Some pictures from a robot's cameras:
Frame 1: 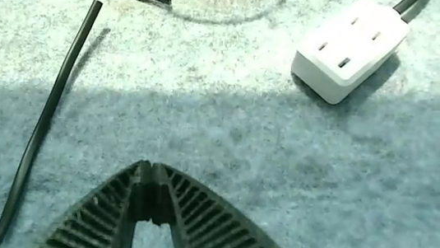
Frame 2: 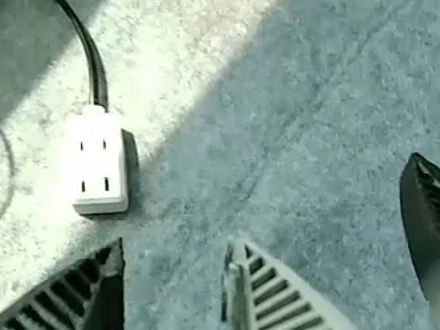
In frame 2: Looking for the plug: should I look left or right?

Left

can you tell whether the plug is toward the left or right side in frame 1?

Right

